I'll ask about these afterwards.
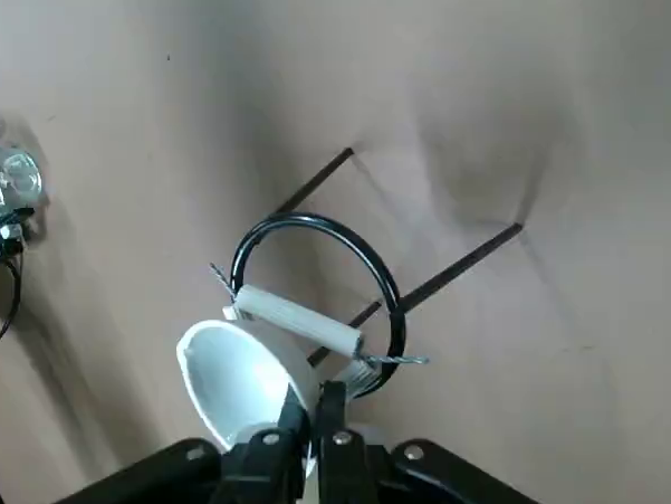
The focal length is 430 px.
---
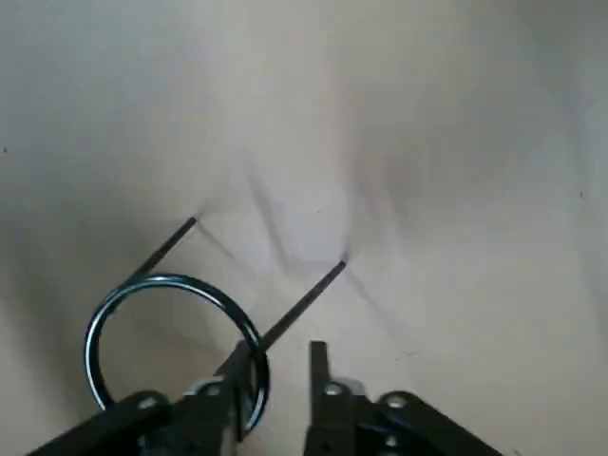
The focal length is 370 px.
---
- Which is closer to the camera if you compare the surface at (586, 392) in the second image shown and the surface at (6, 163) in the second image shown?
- The surface at (586, 392) in the second image shown.
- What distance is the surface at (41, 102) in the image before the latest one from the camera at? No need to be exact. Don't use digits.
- Forty-one centimetres.
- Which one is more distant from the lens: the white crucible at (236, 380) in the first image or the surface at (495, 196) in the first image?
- The surface at (495, 196) in the first image.
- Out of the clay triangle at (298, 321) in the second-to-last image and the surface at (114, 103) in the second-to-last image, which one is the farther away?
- The surface at (114, 103) in the second-to-last image.
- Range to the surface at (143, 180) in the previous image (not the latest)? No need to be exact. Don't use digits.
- Thirty-eight centimetres.
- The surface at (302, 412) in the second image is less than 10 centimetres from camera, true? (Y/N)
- N.
